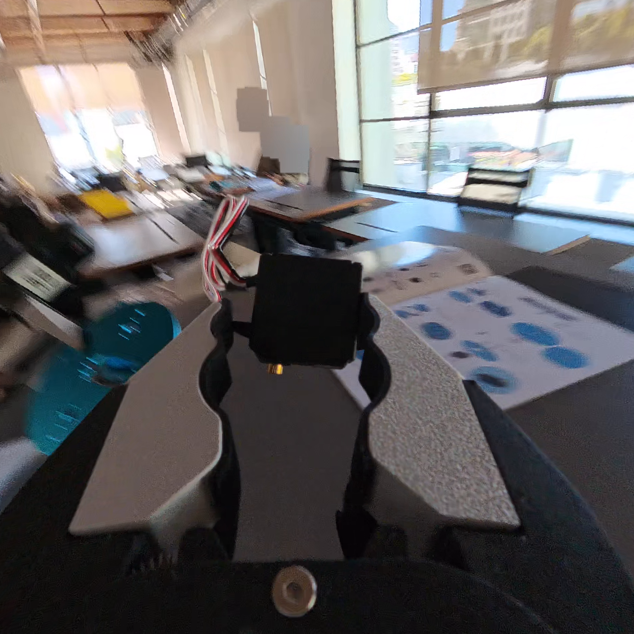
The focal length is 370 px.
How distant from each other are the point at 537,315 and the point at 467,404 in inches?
15.92

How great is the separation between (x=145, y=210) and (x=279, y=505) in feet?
12.692

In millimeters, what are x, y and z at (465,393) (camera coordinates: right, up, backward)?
(35, -19, -90)

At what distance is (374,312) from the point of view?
0.123m

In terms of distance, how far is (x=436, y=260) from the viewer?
0.556 m

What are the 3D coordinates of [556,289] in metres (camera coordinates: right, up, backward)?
(0.295, 0.032, -0.479)

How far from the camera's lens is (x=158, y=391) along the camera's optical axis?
0.285 feet

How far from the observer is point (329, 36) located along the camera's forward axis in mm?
4583

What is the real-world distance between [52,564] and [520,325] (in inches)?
17.52

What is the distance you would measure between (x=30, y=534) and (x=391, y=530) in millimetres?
59

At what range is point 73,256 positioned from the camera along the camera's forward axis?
1.222ft

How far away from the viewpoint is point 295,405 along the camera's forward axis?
337 mm

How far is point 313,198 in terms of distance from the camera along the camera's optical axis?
10.551 ft

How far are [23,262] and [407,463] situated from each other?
16.49 inches

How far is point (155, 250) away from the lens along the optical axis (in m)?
2.336

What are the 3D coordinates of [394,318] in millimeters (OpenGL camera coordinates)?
(24, -1, -120)

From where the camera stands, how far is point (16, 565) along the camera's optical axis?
2.08 inches
